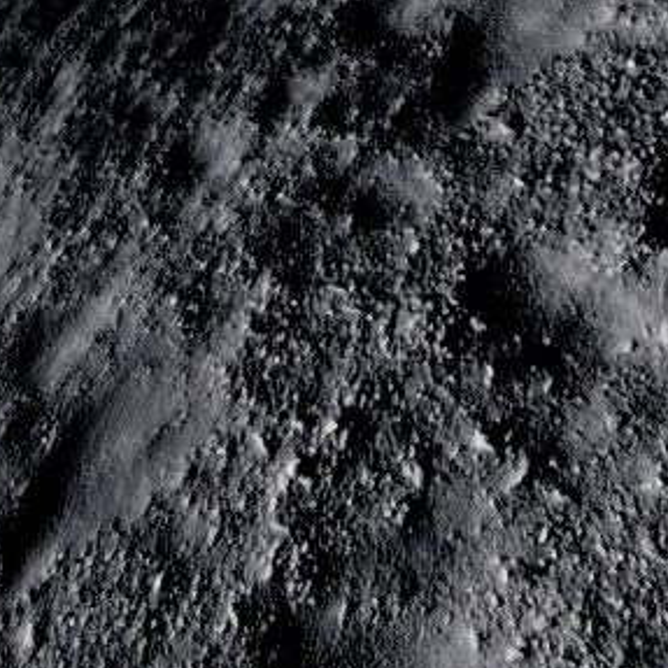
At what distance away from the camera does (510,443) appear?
335 cm

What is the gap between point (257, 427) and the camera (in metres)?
4.26

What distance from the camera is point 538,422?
3.34 metres

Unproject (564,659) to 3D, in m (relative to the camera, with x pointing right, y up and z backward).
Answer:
(0.85, -1.19, -2.68)

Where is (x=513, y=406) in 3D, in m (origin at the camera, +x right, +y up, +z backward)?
(0.85, -0.34, -3.47)

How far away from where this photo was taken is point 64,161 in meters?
8.31

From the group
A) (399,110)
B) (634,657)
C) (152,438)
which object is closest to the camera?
(634,657)

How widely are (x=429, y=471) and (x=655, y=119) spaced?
2432mm

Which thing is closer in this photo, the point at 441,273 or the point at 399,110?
the point at 441,273

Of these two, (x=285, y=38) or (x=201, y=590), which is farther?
(x=285, y=38)

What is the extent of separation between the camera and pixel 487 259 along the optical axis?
4.15m

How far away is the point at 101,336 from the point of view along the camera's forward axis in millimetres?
5759

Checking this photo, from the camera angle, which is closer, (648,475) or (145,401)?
(648,475)

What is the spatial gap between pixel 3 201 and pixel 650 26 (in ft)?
22.6

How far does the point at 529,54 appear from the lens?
17.0 feet

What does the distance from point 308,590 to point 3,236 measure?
599 cm

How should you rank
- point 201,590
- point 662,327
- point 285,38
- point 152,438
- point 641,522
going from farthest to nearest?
point 285,38 → point 152,438 → point 201,590 → point 662,327 → point 641,522

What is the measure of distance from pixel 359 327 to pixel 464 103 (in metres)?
1.99

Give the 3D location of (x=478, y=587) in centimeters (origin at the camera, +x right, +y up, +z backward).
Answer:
(60, -103, -302)

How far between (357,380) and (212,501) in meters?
1.02

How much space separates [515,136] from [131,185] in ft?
13.0

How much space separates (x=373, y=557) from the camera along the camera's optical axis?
3355 mm

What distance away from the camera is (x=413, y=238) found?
15.1 feet
